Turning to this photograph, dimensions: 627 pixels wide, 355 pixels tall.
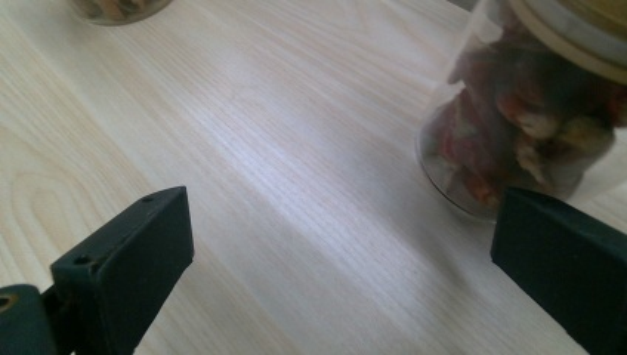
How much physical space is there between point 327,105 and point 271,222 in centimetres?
6.0

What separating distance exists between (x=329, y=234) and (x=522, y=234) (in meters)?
0.063

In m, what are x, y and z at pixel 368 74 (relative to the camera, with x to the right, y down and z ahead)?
(0.027, -0.049, 0.155)

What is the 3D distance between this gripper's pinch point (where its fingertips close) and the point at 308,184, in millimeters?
21

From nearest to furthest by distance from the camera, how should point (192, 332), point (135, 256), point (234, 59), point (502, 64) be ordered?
1. point (135, 256)
2. point (502, 64)
3. point (192, 332)
4. point (234, 59)

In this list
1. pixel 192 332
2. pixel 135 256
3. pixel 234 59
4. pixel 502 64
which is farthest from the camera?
pixel 234 59

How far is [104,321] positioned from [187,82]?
0.409ft

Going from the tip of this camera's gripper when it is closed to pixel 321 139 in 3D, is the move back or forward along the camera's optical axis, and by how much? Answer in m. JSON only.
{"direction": "forward", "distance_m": 0.027}

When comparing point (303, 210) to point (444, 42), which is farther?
point (444, 42)

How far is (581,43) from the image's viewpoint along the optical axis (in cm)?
6.2

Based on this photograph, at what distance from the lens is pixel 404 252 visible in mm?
117

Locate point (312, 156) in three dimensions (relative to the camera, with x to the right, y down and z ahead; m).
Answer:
(0.000, -0.009, 0.136)

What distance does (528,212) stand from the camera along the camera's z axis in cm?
7.4

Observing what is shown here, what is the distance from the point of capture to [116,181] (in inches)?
5.19

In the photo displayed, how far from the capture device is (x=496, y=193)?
10.8cm

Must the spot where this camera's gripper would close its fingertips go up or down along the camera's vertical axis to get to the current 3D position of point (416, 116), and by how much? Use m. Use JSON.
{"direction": "up", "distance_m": 0.034}

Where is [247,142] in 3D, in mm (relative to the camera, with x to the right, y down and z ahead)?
(-28, -15, 139)

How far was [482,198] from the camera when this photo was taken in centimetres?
11.3

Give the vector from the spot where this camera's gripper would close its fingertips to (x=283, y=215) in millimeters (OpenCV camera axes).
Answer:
(-20, 8, 12)

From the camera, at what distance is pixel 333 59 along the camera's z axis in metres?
0.160

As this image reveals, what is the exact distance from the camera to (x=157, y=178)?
13.2 cm

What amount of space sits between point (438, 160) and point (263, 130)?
0.240 ft

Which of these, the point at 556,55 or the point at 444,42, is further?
the point at 444,42

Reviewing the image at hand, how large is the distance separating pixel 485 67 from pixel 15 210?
0.577 ft

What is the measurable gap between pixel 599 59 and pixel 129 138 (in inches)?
6.21

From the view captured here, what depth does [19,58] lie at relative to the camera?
163 mm

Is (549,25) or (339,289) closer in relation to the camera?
(549,25)
